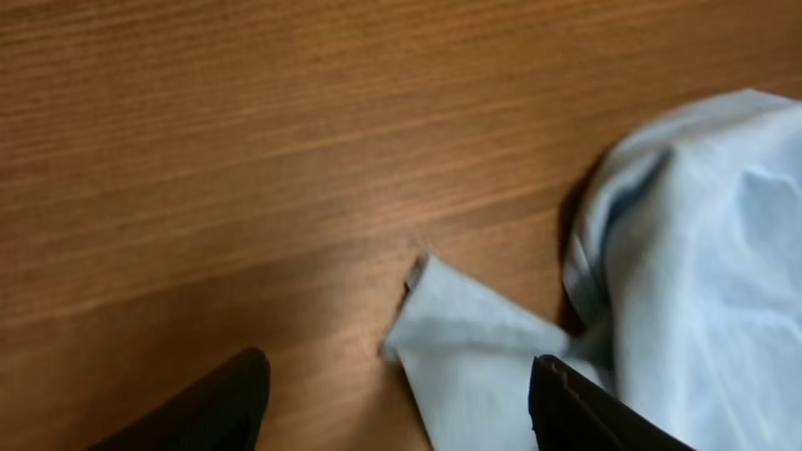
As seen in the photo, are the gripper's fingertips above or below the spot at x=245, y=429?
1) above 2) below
1)
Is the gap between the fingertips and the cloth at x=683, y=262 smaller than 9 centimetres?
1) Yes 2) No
2)
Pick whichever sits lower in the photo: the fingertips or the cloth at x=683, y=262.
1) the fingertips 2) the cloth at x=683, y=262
1)
